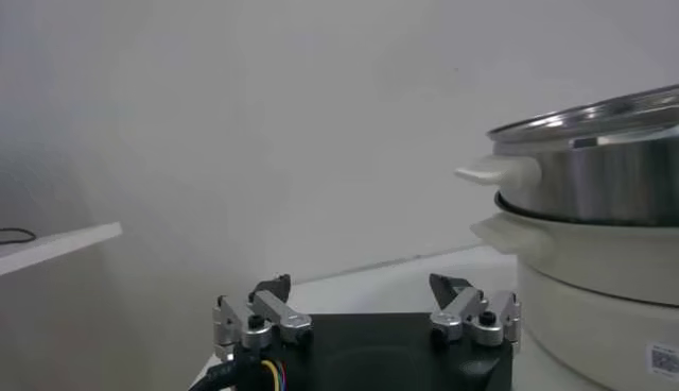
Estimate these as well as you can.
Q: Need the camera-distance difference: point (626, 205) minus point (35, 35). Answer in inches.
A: -16.3 inches
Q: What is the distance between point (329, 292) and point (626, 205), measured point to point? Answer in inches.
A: 18.5 inches
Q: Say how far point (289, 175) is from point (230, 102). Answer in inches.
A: 6.8 inches
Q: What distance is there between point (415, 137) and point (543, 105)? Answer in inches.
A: 9.1 inches
